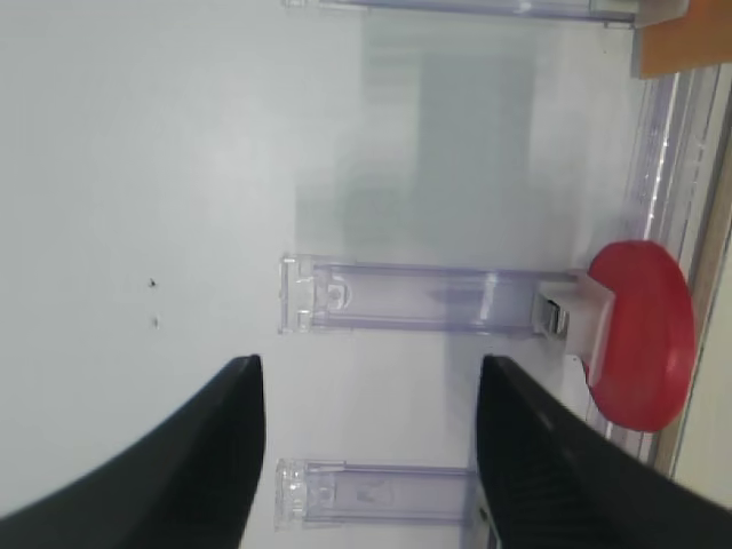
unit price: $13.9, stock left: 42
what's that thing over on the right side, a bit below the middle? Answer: it's a flat, rounded red object sitting against a clear plastic rail.
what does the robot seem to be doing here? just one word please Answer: grasping
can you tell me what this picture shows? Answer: two dark gripper fingers reach over a pale surface with clear plastic tracks, with a red rounded piece and an orange piece along the right side.
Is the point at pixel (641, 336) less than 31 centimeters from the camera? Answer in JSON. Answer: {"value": true}
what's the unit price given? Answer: $13.9 per unit
